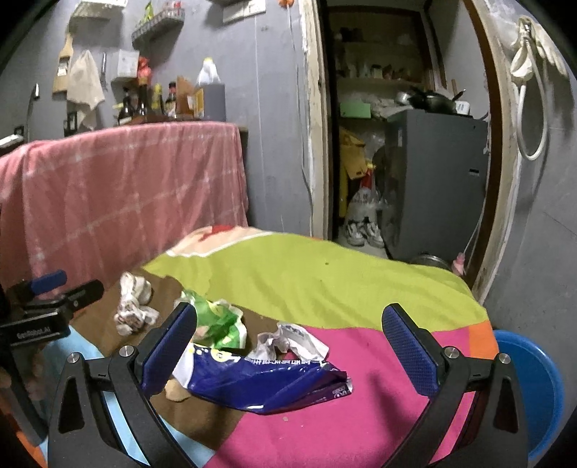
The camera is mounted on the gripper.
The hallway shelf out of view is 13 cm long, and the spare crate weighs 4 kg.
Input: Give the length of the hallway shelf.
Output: 13 cm
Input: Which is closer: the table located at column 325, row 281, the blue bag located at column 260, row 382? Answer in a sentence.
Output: Depth-wise, of the table located at column 325, row 281 and the blue bag located at column 260, row 382, the nearer is the blue bag.
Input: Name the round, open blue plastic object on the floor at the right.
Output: A plastic tub
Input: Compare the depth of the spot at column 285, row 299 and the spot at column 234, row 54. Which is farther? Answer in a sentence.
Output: Of the spot at column 285, row 299 and the spot at column 234, row 54, the one with the larger depth is the spot at column 234, row 54.
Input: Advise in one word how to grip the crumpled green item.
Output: Gently
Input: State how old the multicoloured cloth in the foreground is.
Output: Can't tell from the photo
